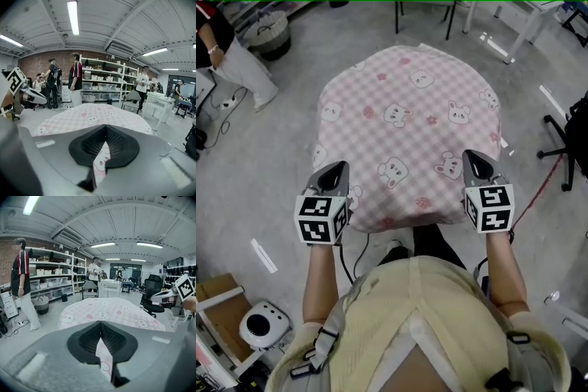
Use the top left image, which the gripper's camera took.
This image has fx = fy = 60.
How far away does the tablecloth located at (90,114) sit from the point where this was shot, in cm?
43.3 cm, roughly.
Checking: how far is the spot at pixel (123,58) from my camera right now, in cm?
Maybe 266.6 cm.
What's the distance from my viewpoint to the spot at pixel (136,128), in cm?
28.2 cm or so.
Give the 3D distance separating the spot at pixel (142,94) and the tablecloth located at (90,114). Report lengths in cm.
Estimated: 203.1 cm.
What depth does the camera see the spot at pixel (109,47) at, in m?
Roughly 2.000 m from the viewpoint.
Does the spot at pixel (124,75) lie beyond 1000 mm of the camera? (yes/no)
yes
